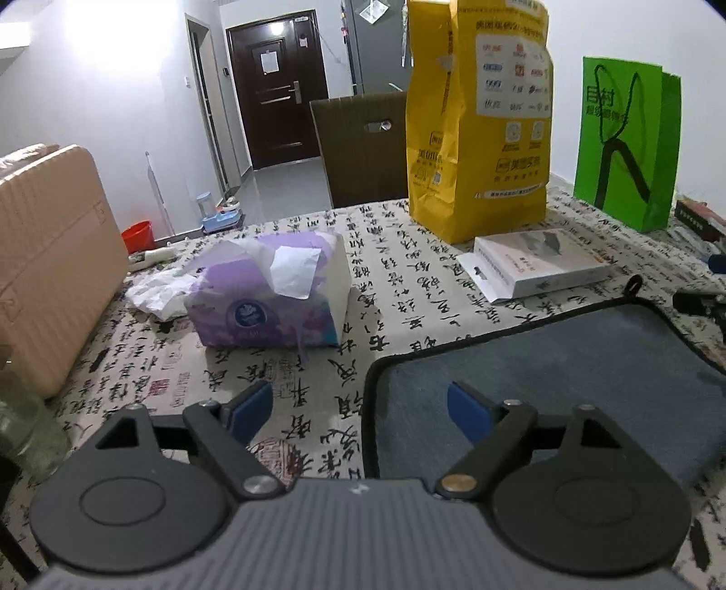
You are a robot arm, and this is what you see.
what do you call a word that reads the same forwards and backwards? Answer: it's called a palindrome.
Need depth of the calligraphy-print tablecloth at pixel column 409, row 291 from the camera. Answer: About 33.4 cm.
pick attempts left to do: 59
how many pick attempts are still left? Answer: there are 59 pick attempts left.
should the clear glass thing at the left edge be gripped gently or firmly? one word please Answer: gently
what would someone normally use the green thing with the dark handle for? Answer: it's for carrying things like shopping or gifts.
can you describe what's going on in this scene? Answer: a table with a printed cloth holds a dark grey mat, a purple tissue pack, a tall yellow bag, a green bag and some boxes. black gripper fingers with blue pads reach in from the bottom. behind the table there are white walls and a dark door.
